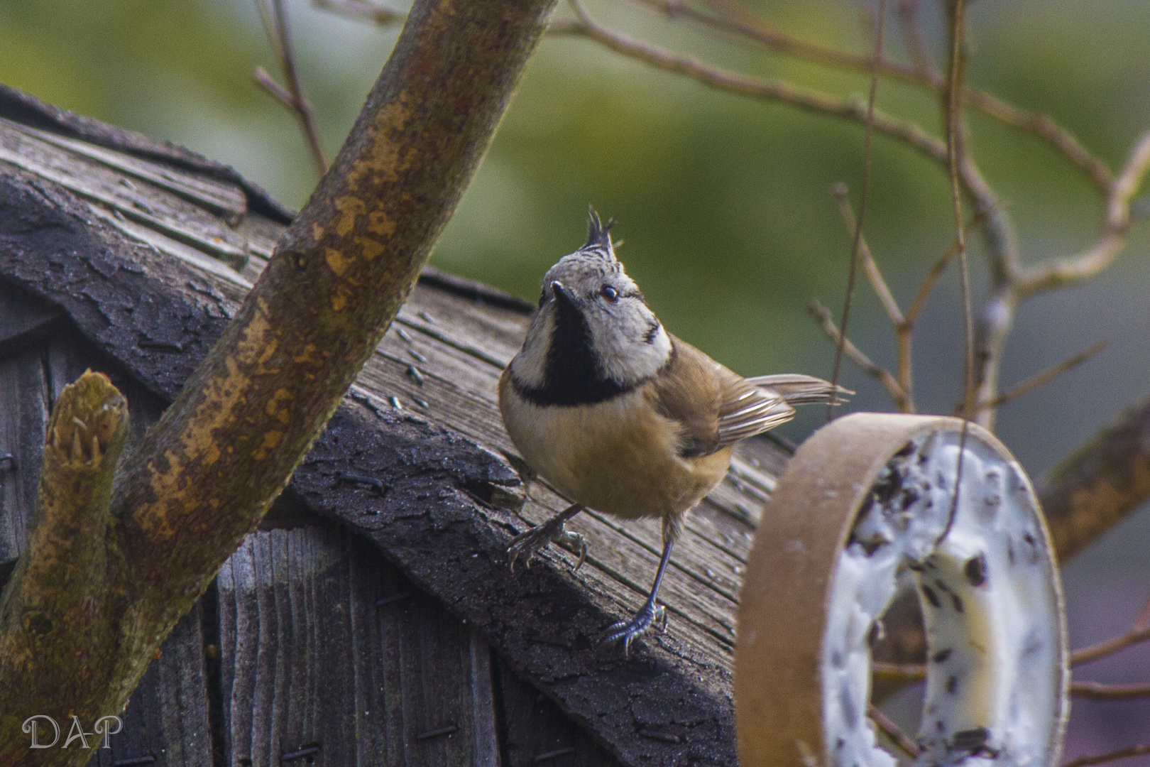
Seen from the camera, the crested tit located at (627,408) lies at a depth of 36.3 cm.
